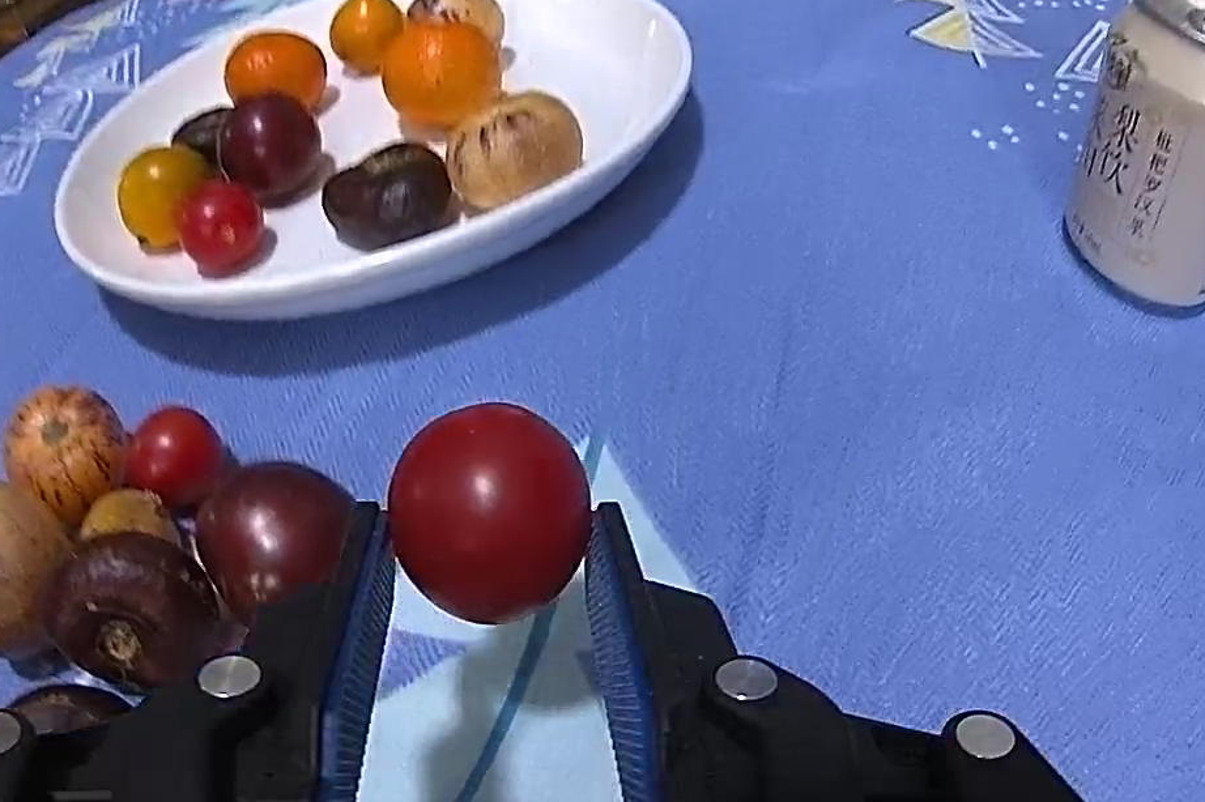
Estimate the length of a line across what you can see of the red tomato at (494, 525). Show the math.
Actual size: about 3.1 cm
Endpoints: (452, 412), (527, 613)
Size in the image = sqrt((527 - 452)^2 + (613 - 412)^2) = 215 px
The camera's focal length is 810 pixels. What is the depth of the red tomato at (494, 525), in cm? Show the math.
Depth = focal length * actual size / size in the image = 810 * 3.1 / 215 = 11.7 cm
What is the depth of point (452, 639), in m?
0.17
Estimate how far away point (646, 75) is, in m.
0.30
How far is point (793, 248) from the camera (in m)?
0.24
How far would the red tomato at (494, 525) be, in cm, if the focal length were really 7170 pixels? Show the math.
Depth = focal length * actual size / size in the image = 7170 * 3.1 / 215 = 103.4 cm
